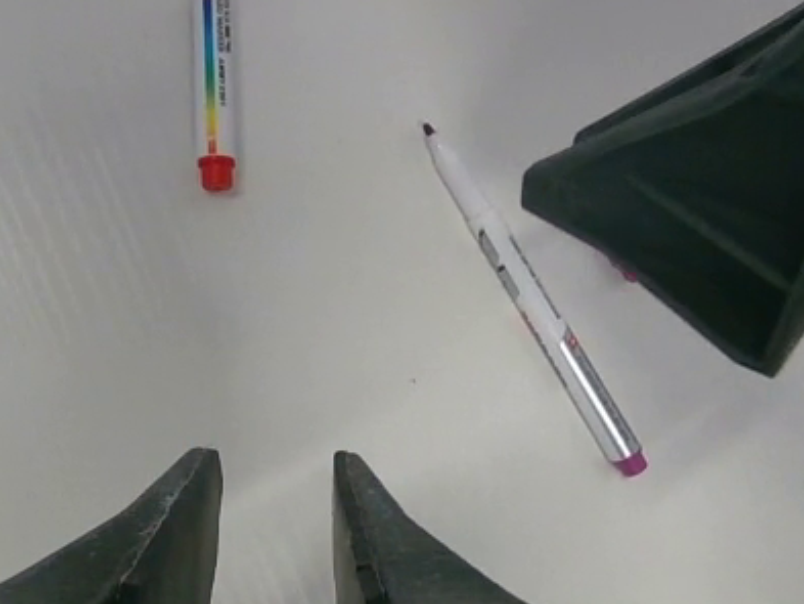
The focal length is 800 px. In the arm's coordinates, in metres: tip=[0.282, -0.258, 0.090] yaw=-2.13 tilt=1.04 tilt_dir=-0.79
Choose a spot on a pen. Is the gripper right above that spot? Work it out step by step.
Pen: at (557, 338)
Going straight down, the gripper lands at: (214, 476)
Offset right in the picture ≈ 0.113 m
Offset up in the picture ≈ 0.044 m
Picture right, in the arm's axes = (cos(yaw), sin(yaw)) = (cos(-2.13), sin(-2.13)) = (-0.531, -0.848)
Picture up, in the arm's axes = (-sin(yaw), cos(yaw)) = (0.848, -0.531)
Move = offset right × picture right + offset up × picture up = 0.113 × (-0.531, -0.848) + 0.044 × (0.848, -0.531) = (-0.023, -0.119) m
Goal = tip + move = (0.282, -0.258) + (-0.023, -0.119) = (0.259, -0.377) m
Distance to move = √((-0.023)² + (-0.119)²) = 0.121 m
Lined up (within 0.02 m)? 0.121 ≥ 0.02, so no
